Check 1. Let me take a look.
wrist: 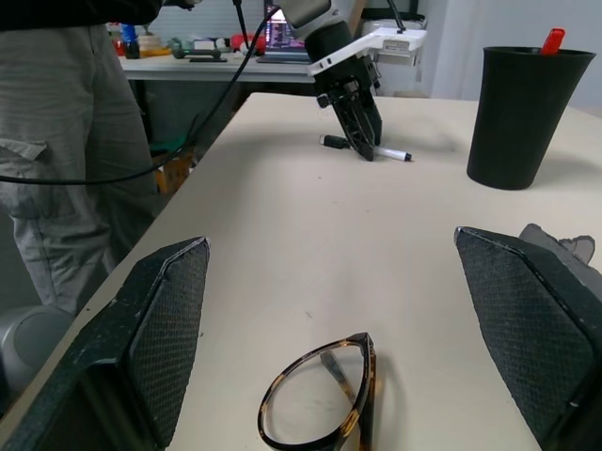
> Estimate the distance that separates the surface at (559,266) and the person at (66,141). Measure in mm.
919 millimetres.
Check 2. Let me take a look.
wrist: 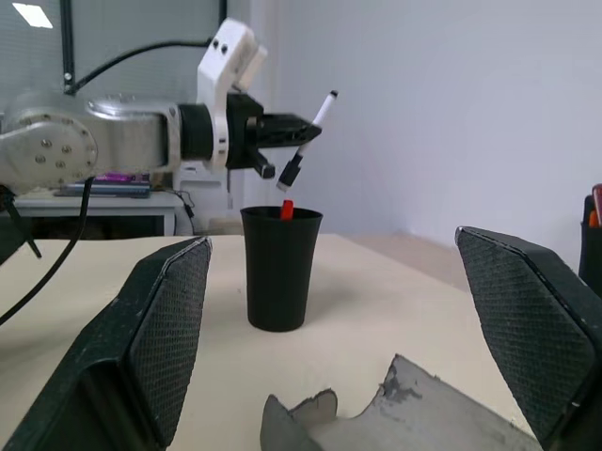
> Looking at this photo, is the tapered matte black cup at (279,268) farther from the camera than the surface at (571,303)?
Yes.
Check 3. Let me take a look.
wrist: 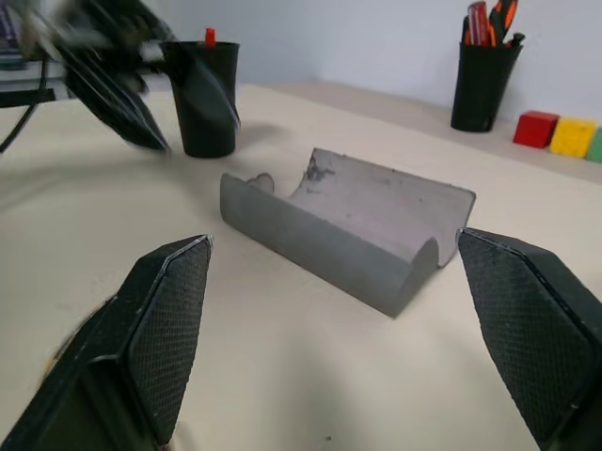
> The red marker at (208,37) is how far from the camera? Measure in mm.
358 millimetres.
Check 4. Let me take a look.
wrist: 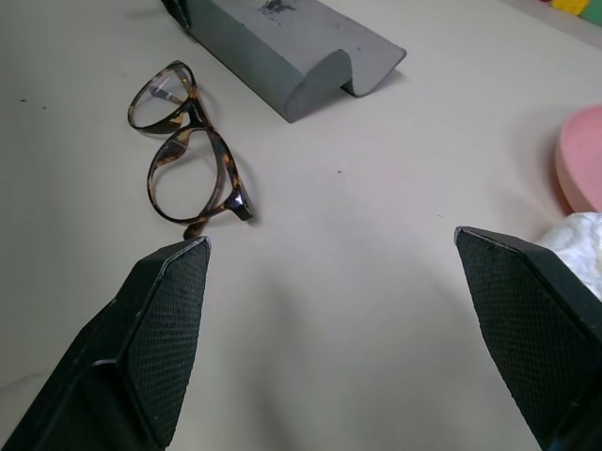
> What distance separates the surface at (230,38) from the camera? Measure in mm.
253 millimetres.
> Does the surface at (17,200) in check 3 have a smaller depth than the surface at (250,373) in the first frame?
No.
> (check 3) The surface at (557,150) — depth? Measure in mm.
474 millimetres.
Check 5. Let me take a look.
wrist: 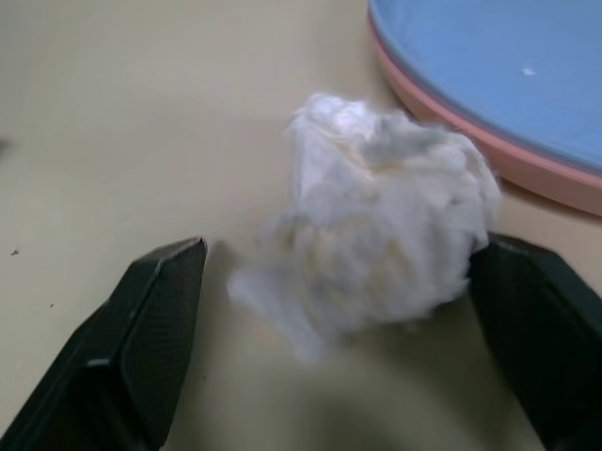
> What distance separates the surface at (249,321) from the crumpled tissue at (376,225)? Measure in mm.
44 millimetres.
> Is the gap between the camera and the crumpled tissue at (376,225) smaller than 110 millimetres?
Yes.
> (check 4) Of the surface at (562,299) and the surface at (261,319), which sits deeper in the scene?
The surface at (261,319).
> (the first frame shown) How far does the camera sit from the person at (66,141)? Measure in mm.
786 millimetres.
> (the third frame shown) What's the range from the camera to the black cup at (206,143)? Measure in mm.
410 millimetres.
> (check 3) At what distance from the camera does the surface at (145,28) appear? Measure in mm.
219 millimetres.
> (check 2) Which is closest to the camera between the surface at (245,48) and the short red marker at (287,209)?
The surface at (245,48).
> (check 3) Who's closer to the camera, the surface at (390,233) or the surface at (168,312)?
The surface at (168,312).
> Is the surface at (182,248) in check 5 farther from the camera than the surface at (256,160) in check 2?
No.
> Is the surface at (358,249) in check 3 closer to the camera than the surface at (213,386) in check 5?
No.
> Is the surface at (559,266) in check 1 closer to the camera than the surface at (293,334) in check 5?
Yes.
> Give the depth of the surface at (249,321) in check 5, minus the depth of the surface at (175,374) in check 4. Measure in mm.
22 millimetres.
